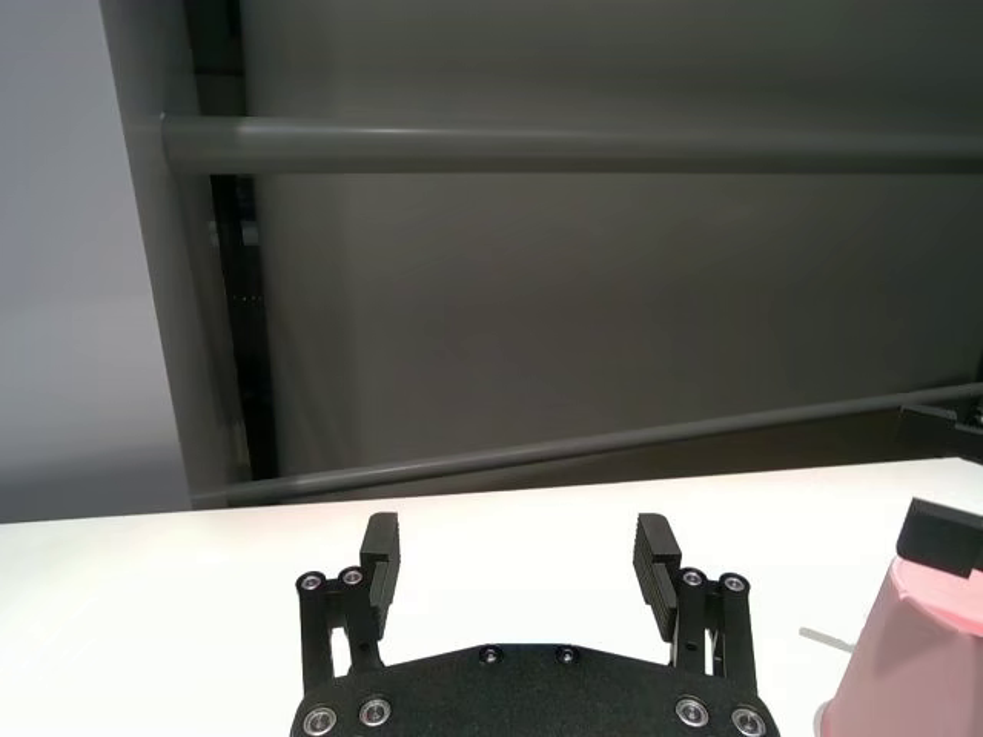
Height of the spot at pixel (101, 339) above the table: 107 mm.
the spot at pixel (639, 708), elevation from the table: 132 mm.
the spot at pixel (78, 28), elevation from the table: 289 mm.
